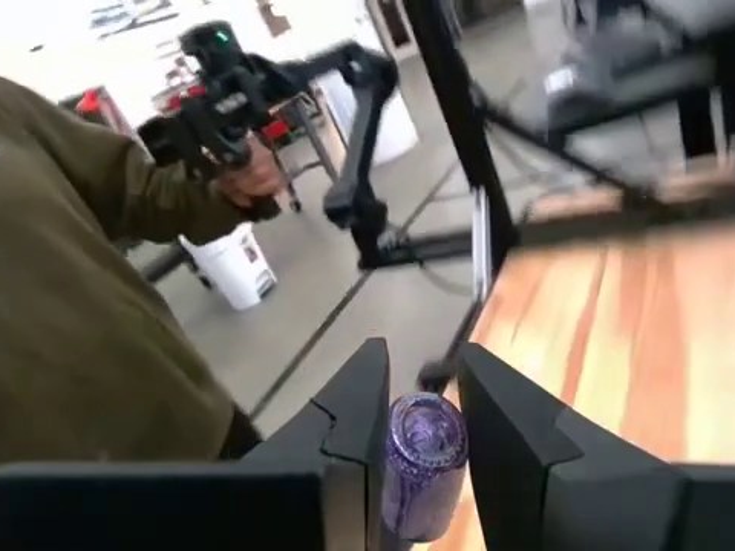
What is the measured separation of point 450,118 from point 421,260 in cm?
27.2

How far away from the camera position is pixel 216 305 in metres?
3.574

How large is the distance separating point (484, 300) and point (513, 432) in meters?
0.630

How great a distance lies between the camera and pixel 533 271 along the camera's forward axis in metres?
0.711

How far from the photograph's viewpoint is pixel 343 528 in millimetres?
48

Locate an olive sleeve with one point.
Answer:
[160, 196]

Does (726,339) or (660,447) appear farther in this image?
(726,339)

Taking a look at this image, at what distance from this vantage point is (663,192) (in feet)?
2.364

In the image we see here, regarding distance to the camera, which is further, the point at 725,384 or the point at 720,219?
the point at 720,219

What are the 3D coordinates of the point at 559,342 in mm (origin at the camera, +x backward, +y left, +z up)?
(-560, -220, -76)

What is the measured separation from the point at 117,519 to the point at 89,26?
489.1cm

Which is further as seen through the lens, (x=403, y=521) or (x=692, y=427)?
(x=692, y=427)

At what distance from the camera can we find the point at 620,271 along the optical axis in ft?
2.048

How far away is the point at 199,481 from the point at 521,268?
0.735 m

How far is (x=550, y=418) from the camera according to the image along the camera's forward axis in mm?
70

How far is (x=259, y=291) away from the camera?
3156mm

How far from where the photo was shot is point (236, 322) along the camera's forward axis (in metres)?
3.170

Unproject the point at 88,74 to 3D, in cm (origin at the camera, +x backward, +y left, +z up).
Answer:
(-392.8, 221.6, 159.9)
